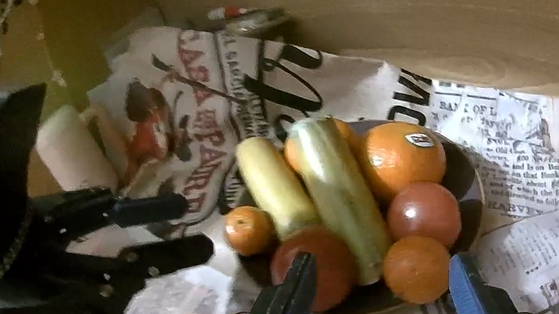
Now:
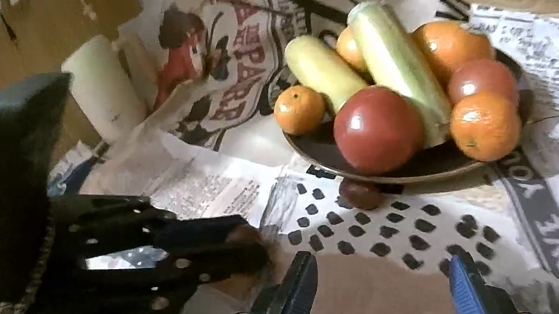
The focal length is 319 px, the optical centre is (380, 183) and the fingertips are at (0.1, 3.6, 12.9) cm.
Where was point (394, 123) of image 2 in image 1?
[329, 264]
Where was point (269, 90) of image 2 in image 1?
[227, 182]
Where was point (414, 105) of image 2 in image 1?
[350, 242]
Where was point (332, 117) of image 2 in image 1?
[276, 243]
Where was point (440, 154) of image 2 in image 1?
[375, 289]
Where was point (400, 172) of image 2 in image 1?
[336, 310]
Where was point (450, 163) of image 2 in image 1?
[386, 296]
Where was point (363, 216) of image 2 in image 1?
out of view
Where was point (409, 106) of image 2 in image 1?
[345, 244]
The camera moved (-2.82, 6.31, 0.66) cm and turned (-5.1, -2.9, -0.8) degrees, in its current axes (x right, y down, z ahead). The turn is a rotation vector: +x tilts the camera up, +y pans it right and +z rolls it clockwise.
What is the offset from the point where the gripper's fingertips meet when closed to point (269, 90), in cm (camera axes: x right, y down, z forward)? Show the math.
Same point in image 1: (227, 182)
Lens distortion: too large to triangulate
Estimated depth ≈ 29.6 cm
Right of the camera ≈ -11.1 cm
Down from the camera ≈ -9.3 cm
Offset = (right, down, depth) - fingertips = (-11.1, -9.3, 29.6) - (0.1, 3.6, 12.9) = (-11.2, -12.9, 16.7) cm
Would the fingertips close on that exact spot? no
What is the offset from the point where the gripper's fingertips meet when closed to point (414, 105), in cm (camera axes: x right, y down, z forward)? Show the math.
Same point in image 1: (350, 242)
Lens distortion: small
Without the rotation = (350, 242) rotated by (5.1, 2.9, 0.8) degrees = (366, 213)
Parallax in y = 213 - 105 = 108 px
Pixels from centre = 213 - 183 = 30 px
Depth = (focal length * move down - pixels from centre * move ahead) / parallax = (319 * 6.31 - 30 * 0.66) / 108 = (2012.89 - 19.8) / 108 = 1993.09 / 108 = 18.5 cm
Right of the camera = (x - centre x) * depth / focal length = (414 - 380) * 18.5 / 319 = 2.0 cm
Down from the camera = (y - centre y) * depth / focal length = (105 - 183) * 18.5 / 319 = -4.5 cm
Offset = (right, down, depth) - fingertips = (2.0, -4.5, 18.5) - (0.1, 3.6, 12.9) = (1.9, -8.1, 5.6) cm
Would the fingertips close on that exact spot? no
